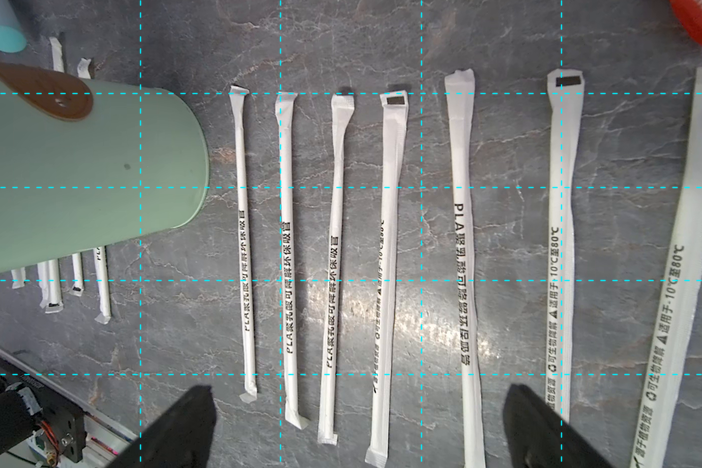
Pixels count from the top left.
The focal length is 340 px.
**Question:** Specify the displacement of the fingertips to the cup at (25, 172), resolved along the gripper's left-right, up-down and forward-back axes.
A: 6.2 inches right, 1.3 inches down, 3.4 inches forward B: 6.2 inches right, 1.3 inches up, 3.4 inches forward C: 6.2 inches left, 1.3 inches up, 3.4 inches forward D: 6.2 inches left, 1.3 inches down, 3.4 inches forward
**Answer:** C

